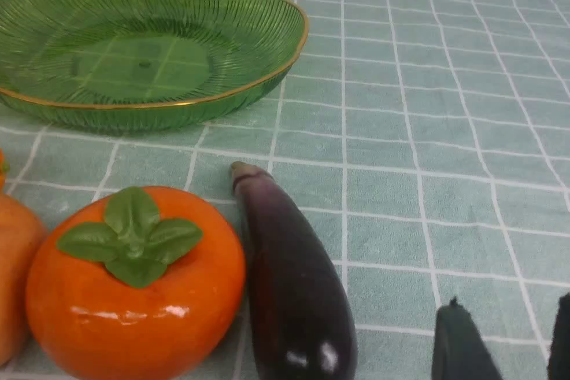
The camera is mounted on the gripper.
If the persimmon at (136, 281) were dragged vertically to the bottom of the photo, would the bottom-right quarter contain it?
no

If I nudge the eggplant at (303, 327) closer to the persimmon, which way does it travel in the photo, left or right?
left

